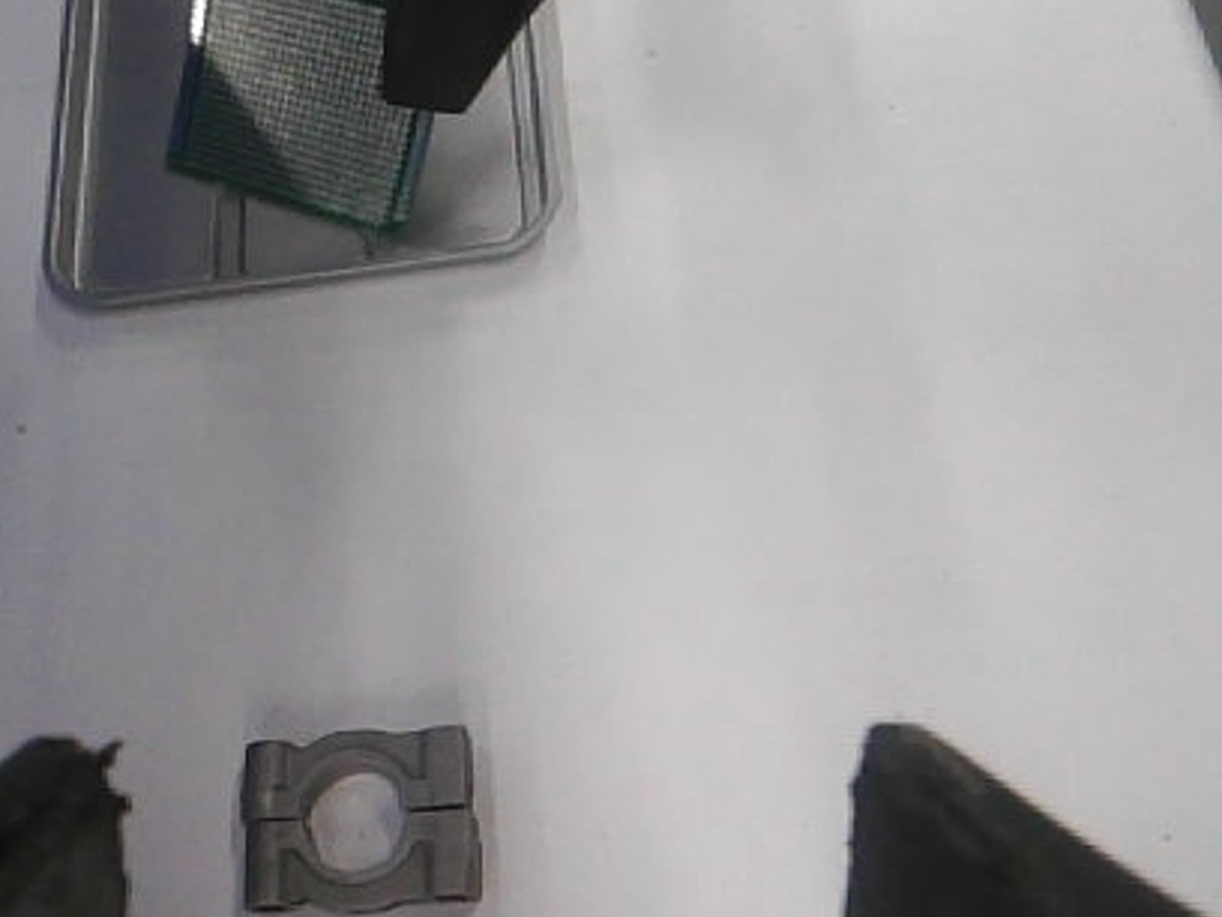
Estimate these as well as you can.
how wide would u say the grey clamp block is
2.0 inches
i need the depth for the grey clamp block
12.7 inches
